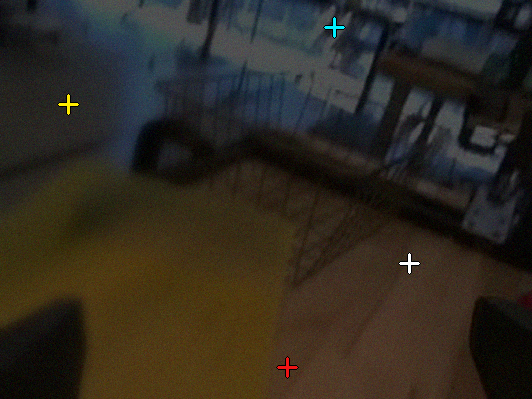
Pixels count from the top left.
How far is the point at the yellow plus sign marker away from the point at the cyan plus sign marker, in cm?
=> 174 centimetres
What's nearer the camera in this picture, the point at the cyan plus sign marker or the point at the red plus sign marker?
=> the point at the red plus sign marker
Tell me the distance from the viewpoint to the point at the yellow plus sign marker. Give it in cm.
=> 345 centimetres
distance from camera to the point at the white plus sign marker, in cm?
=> 65 centimetres
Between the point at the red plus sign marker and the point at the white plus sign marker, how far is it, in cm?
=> 26 centimetres
